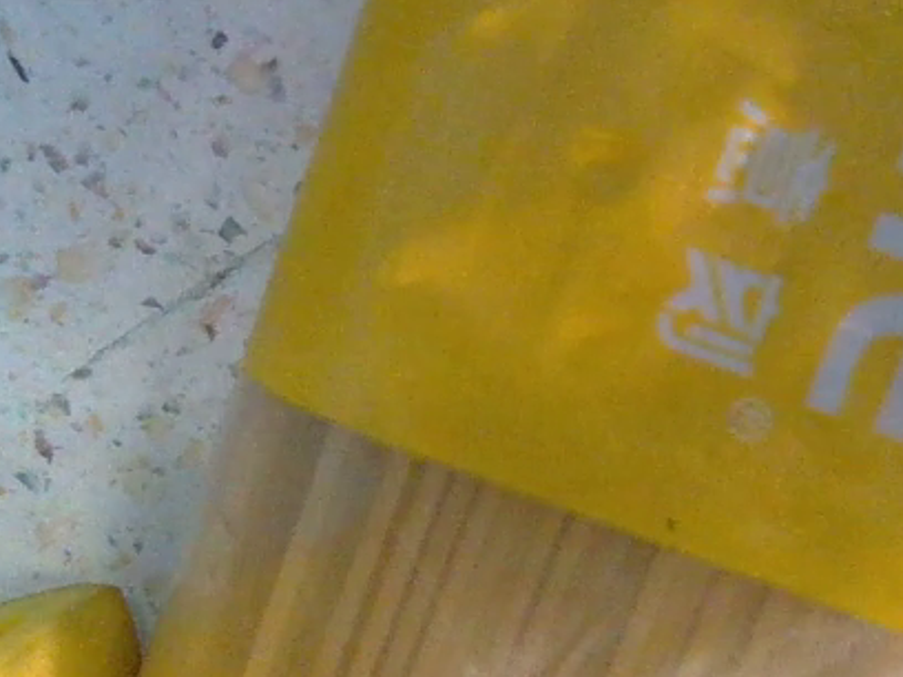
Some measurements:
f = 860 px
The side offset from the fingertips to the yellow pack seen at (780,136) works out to 19 mm right.
